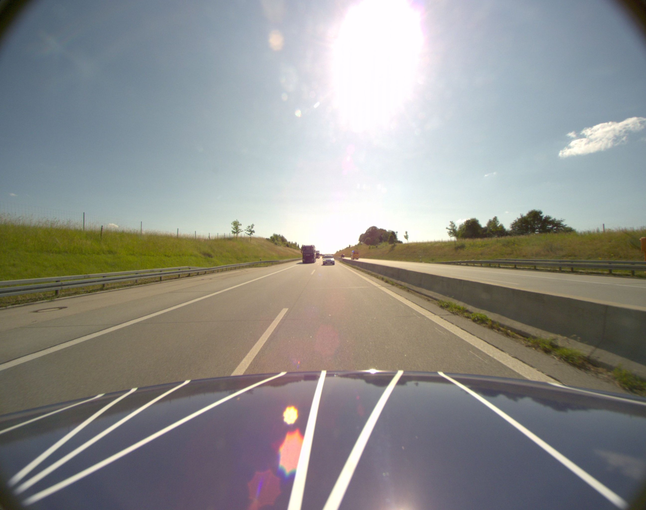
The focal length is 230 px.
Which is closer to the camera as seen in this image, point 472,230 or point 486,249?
point 486,249

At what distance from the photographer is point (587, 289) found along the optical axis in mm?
9811

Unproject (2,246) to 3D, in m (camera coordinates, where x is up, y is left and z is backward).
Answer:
(0.54, 15.32, -10.79)

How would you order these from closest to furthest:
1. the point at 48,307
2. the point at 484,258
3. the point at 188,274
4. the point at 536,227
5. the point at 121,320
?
1. the point at 121,320
2. the point at 48,307
3. the point at 188,274
4. the point at 484,258
5. the point at 536,227

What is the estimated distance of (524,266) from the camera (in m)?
22.0

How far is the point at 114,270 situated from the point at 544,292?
23.2 meters

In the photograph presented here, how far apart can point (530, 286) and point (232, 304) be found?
13668 mm

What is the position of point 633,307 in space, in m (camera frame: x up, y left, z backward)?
(-1.49, -9.32, -6.83)

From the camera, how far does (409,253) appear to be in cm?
5949

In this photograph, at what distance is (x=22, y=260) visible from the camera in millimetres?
10966

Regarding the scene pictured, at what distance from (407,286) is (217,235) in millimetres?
37133

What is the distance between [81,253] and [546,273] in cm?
3192

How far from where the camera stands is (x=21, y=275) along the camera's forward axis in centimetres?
1026

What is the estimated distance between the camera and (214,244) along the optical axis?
1263 inches

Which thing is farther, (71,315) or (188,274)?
(188,274)

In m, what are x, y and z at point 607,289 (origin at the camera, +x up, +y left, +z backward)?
(-1.37, -12.17, -9.73)

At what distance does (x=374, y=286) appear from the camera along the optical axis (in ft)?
37.6

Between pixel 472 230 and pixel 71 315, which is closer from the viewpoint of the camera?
pixel 71 315

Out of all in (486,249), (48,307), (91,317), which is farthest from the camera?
(486,249)

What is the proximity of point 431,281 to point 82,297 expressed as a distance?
1488 centimetres

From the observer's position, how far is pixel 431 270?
73.5 feet

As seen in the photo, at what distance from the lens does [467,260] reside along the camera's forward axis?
3258 centimetres

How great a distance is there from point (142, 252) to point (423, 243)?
66.0 m
